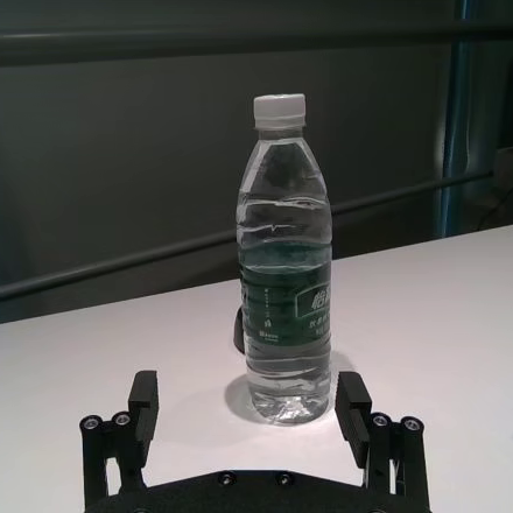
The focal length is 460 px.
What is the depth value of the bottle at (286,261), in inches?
11.2
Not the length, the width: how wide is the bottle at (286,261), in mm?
61
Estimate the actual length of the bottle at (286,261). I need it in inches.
8.7
